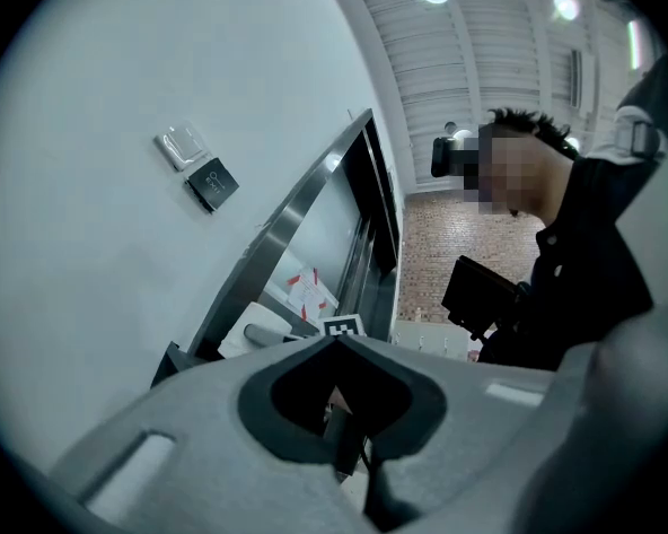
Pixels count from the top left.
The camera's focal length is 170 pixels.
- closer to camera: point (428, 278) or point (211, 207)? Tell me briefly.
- Should be point (211, 207).
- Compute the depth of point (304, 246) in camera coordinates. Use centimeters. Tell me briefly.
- Estimated at 88.9 cm.
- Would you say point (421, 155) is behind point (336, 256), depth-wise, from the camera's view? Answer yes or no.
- Yes
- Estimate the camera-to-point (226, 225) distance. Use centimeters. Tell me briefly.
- That's 33.7 cm.
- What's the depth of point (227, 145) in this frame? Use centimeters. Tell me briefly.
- Its depth is about 31.0 cm.
